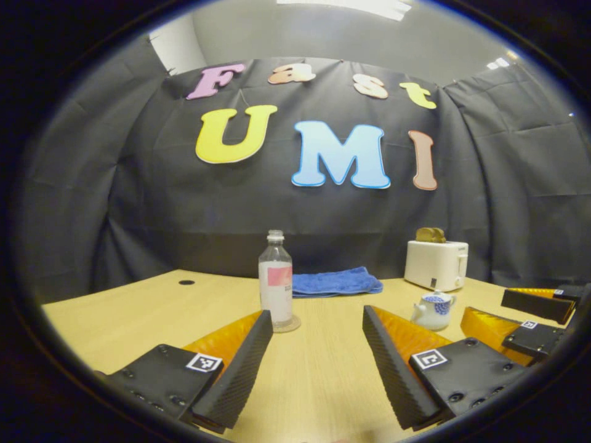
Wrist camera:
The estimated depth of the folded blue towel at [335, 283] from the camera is 22.8 in.
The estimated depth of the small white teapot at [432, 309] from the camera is 10.0 in.
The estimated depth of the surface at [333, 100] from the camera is 28.9 in.
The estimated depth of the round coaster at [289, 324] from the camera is 13.8 in.
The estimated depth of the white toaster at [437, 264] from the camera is 18.2 in.
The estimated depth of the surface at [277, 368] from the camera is 8.1 in.
